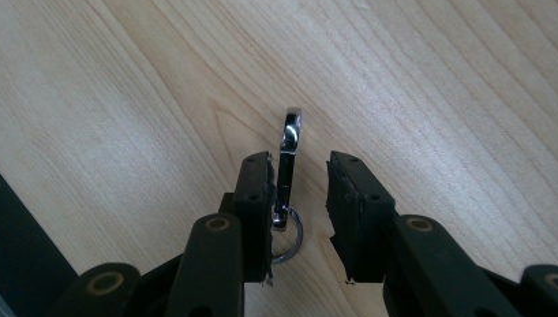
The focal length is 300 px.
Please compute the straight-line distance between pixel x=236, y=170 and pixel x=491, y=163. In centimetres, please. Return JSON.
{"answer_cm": 10.6}
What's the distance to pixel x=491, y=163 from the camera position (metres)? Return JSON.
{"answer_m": 0.121}
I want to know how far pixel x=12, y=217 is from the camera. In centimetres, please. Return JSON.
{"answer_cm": 13.7}
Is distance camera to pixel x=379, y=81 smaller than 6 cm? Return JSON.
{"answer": false}
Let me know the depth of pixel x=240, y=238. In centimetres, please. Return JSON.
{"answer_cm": 6.5}
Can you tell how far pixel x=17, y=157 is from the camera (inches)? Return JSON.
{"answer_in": 5.4}
